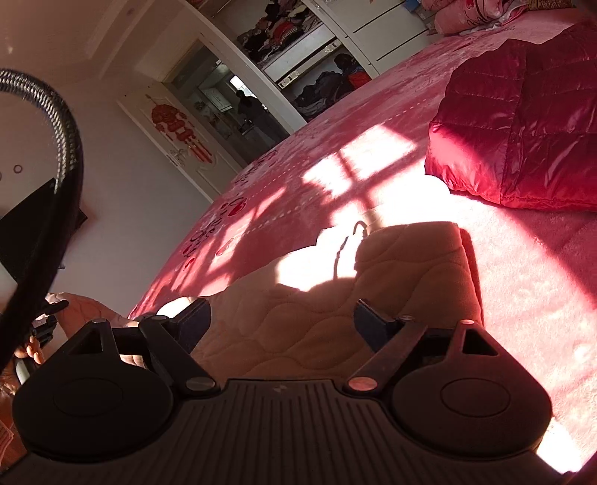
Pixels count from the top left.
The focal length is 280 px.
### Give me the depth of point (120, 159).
Somewhere near 184.8 cm.

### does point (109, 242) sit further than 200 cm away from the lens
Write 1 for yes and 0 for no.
0

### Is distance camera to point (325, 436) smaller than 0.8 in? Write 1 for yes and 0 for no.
0

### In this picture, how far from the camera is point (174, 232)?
I'd say 201.2 cm.

